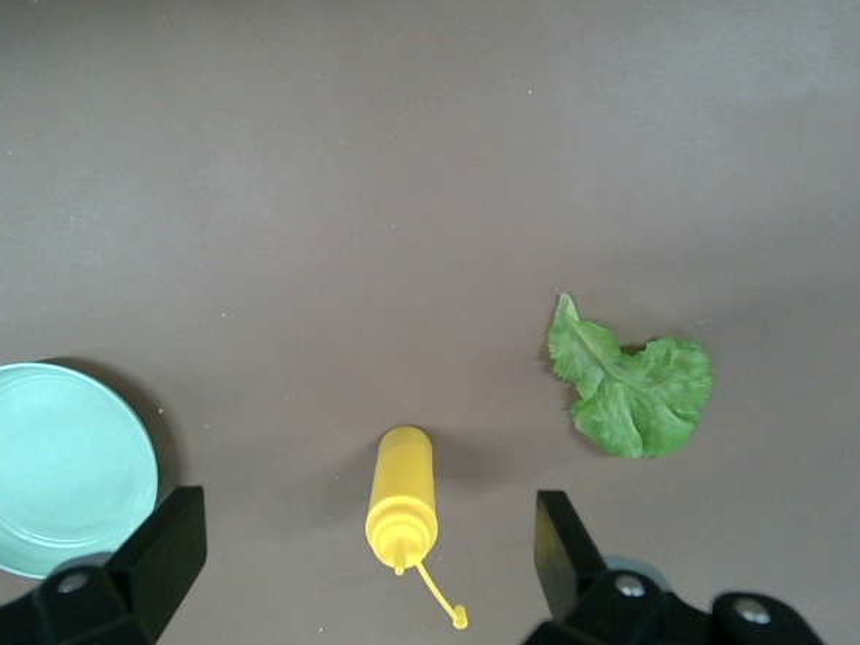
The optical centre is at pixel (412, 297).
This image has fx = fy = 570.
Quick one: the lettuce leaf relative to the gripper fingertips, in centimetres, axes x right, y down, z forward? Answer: 20.9, 3.3, 32.5
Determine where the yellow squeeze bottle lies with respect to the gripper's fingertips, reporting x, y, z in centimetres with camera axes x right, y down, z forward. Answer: 0.3, 8.1, 19.7
